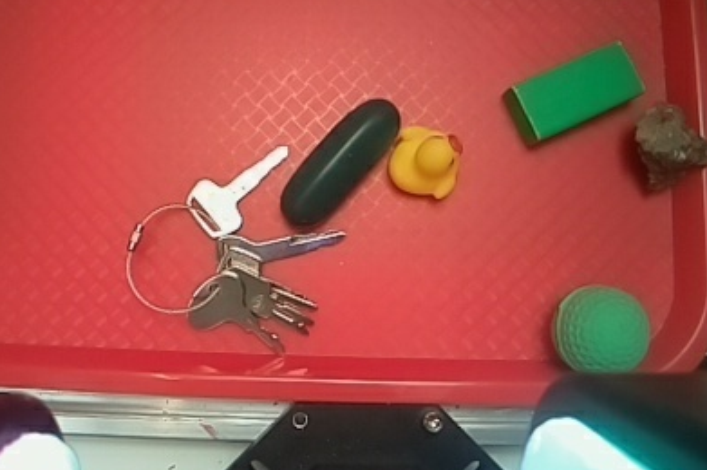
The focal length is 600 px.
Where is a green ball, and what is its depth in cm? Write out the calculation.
Position in the image: (601, 328)
Opposite edges: (554, 329), (650, 329)
Size in pixels = 650 − 554 = 96 px
Actual size ≈ 4.1 cm
Depth = focal length × actual size ÷ size in pixels = 600 × 4.1 ÷ 96 = 25.6 cm
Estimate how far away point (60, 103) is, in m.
0.297
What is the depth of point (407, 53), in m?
0.298
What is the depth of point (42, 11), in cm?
30.2
